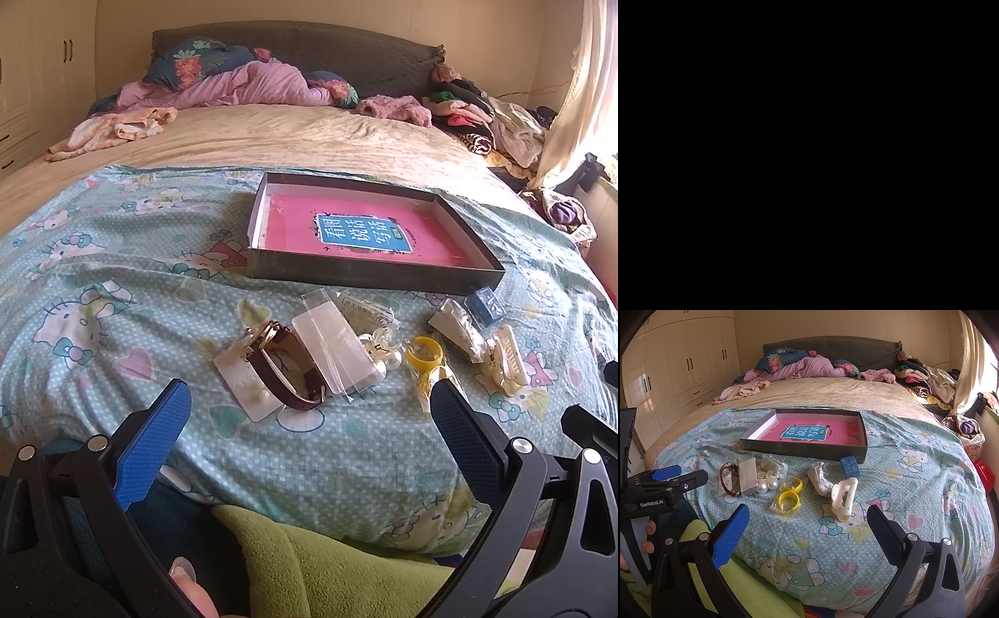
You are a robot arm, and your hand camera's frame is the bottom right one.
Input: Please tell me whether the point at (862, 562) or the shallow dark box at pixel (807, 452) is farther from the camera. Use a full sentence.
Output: As for the point at (862, 562) and the shallow dark box at pixel (807, 452), the farther away is the shallow dark box at pixel (807, 452).
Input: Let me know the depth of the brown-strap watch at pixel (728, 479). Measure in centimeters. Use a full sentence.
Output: The distance from the camera to the brown-strap watch at pixel (728, 479) is 27.9 cm.
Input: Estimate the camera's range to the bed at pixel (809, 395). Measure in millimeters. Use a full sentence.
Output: Along the camera's viewing axis, the bed at pixel (809, 395) is 754 mm out.
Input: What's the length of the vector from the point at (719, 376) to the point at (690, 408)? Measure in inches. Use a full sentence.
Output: The point at (690, 408) lies at a distance from the point at (719, 376) of about 33.2 in.
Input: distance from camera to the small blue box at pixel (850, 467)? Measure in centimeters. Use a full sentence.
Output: In camera coordinates, the small blue box at pixel (850, 467) has a depth of 26.5 cm.
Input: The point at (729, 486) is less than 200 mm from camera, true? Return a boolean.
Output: false
